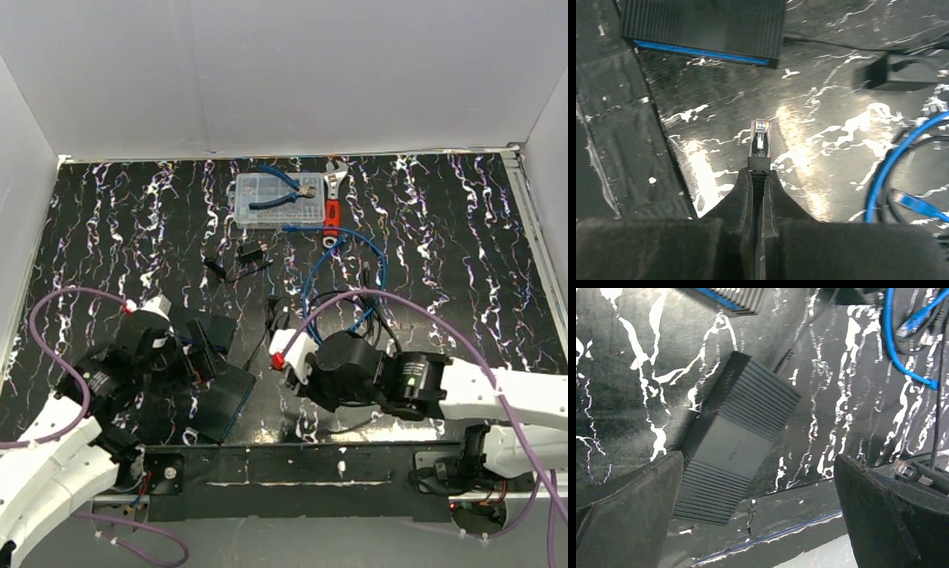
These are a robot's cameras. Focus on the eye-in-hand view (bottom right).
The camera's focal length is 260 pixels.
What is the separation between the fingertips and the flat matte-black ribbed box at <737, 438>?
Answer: Approx. 6.1 cm.
